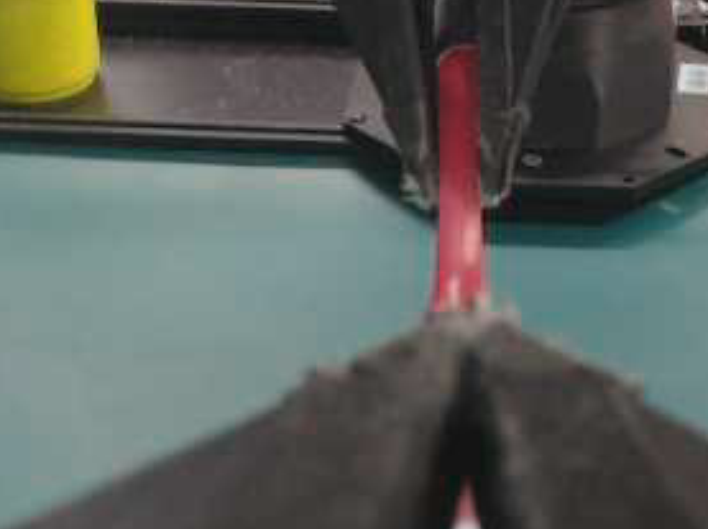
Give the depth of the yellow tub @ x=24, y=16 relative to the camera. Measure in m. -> The distance between the lens and the yellow tub @ x=24, y=16 is 0.802 m.
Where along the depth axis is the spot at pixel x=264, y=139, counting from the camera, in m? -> The camera sees the spot at pixel x=264, y=139 at a depth of 0.789 m.
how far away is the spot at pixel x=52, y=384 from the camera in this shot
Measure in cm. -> From the viewpoint of this photo, the spot at pixel x=52, y=384 is 62.3 cm away.
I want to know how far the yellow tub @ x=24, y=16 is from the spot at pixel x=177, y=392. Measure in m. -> Between the yellow tub @ x=24, y=16 and the spot at pixel x=177, y=392, the distance is 0.265 m.
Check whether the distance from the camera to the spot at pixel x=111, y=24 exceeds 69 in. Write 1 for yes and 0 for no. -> 0
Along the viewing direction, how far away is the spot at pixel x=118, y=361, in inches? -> The camera is separated from the spot at pixel x=118, y=361 by 25.0 in.
